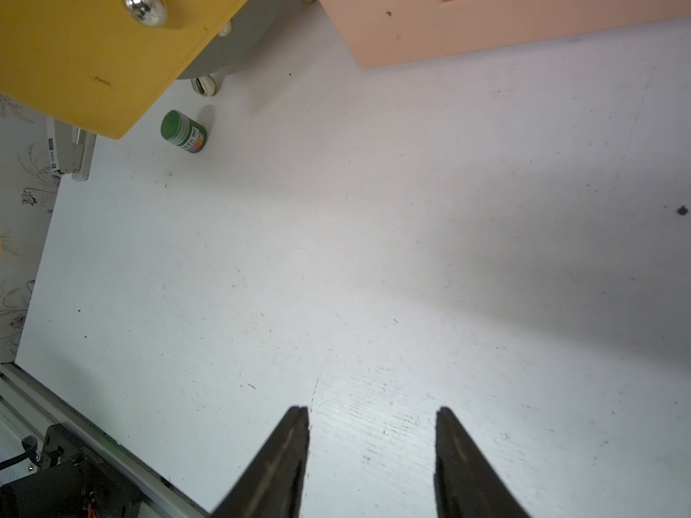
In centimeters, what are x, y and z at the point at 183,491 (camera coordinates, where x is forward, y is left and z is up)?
(30.0, 16.0, -21.5)

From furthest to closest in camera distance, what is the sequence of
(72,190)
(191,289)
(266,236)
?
(72,190) → (191,289) → (266,236)

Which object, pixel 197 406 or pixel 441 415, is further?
pixel 197 406

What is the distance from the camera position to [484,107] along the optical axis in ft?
0.693

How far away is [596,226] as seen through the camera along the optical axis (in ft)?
0.561

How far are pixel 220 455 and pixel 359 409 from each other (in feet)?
0.511

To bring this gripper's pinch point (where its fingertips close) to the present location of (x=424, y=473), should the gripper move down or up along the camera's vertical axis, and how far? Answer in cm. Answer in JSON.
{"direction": "down", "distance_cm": 8.9}

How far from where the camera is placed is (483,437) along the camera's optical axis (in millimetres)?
186

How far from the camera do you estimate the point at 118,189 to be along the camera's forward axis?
0.431m

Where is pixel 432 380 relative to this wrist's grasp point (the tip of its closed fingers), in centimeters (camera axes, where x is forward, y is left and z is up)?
(10.9, -5.6, -3.1)

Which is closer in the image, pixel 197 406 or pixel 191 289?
pixel 197 406

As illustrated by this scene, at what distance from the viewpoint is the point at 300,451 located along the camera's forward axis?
90 mm

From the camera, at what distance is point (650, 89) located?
16.7 centimetres

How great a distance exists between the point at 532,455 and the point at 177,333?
343 millimetres

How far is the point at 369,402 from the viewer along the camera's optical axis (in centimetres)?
22.4

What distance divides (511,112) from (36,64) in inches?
12.69

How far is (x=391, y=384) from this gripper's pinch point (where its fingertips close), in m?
0.132

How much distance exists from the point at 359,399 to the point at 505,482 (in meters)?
0.107

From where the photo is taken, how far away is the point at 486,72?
0.703ft

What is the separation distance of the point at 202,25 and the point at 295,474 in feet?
0.877

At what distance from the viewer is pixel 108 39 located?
203 millimetres

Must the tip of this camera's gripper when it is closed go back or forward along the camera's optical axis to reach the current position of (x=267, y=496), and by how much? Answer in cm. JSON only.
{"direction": "back", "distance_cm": 3.0}

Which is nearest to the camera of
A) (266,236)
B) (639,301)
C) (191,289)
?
(639,301)

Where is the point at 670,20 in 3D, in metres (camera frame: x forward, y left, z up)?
(0.166, -0.202, 0.139)

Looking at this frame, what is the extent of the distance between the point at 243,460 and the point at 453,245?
25.7 cm

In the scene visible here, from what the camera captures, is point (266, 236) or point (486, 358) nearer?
point (486, 358)

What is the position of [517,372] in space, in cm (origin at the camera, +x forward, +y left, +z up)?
(18.1, -11.2, -6.8)
